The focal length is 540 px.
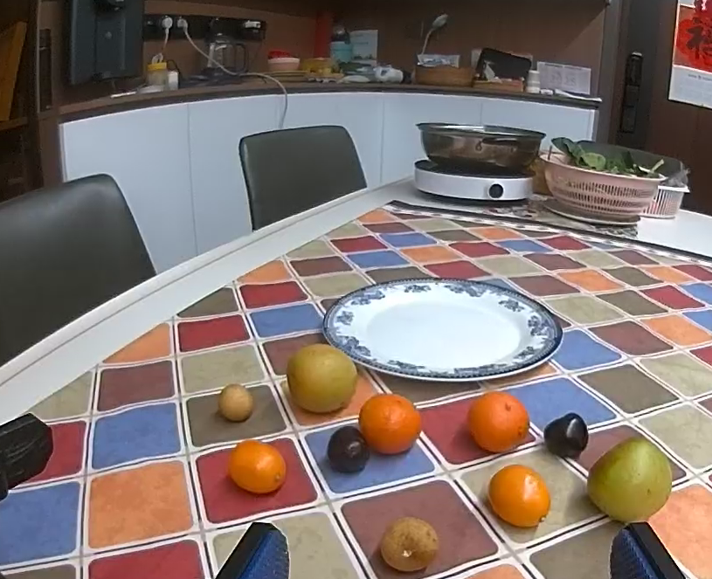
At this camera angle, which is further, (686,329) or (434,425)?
(686,329)

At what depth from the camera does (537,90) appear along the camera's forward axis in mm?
2164

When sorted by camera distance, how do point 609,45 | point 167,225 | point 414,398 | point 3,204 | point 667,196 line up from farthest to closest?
point 609,45 → point 167,225 → point 667,196 → point 3,204 → point 414,398

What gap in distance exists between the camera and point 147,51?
5.174ft

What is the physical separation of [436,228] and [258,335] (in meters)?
0.445

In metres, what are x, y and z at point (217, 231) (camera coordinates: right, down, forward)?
(-0.391, -0.170, 1.490)

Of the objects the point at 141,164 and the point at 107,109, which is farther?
the point at 141,164

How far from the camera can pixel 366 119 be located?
7.064 feet

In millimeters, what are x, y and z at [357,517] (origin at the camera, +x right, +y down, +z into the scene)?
(-2, 126, 282)

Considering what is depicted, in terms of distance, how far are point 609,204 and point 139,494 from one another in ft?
2.892

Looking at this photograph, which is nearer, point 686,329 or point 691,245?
point 686,329

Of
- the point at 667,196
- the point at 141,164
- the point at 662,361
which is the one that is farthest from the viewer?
the point at 141,164

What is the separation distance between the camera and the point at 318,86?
1822 mm

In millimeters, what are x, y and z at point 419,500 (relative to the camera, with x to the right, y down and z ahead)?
(35, 121, 292)

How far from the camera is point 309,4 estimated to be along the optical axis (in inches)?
90.96

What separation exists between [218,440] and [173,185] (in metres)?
1.095

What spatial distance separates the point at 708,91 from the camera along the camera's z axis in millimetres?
2007

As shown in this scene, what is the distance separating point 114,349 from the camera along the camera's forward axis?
0.496 metres

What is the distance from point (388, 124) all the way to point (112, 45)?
4.121 ft

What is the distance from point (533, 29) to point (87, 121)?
75.09 inches

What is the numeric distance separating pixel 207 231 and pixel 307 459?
4.000 feet

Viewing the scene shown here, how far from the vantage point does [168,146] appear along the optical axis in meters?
1.273

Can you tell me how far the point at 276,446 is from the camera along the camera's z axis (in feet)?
1.136
